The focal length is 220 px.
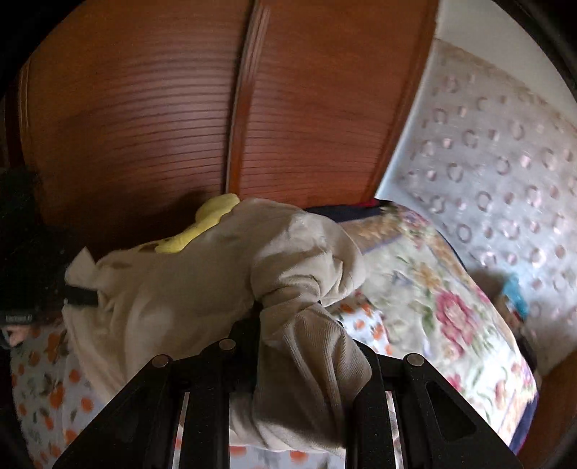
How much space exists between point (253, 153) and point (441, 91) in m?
1.654

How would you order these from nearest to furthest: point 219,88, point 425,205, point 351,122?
point 219,88
point 351,122
point 425,205

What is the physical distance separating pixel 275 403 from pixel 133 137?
24.92 inches

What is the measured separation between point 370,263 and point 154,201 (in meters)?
0.774

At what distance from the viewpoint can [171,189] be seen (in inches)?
23.75

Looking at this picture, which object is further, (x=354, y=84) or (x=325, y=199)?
(x=325, y=199)

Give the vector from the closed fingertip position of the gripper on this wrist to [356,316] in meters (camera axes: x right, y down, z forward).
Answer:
(0.178, 0.138, 0.395)

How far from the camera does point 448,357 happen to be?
0.552 metres

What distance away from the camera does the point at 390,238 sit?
90.6 cm

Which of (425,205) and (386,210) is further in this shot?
(425,205)

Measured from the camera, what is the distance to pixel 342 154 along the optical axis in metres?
0.824

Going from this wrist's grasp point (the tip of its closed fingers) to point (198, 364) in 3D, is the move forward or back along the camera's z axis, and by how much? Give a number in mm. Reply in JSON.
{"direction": "back", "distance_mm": 48}

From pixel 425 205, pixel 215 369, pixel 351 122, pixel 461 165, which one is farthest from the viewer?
pixel 425 205

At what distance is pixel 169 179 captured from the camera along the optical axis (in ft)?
1.890

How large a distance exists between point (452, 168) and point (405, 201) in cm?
52.6

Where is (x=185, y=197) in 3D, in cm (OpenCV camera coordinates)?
(-32.3, -16.1, 65.0)

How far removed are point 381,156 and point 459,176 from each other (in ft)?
2.888

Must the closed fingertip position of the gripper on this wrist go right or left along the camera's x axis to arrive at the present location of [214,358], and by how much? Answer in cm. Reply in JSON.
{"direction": "left", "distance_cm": 3.3}

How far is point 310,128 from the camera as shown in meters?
0.667

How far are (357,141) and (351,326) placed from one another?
2.332ft

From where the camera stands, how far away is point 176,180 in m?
0.594

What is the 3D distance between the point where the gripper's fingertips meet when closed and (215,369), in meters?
0.061

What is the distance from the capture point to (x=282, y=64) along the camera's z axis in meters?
0.451

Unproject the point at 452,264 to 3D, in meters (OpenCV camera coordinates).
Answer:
(0.850, 0.090, 0.902)

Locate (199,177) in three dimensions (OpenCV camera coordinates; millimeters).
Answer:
(-268, -216, 630)

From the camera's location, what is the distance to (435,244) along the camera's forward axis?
96.9 cm

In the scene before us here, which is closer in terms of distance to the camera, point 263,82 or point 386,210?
point 263,82
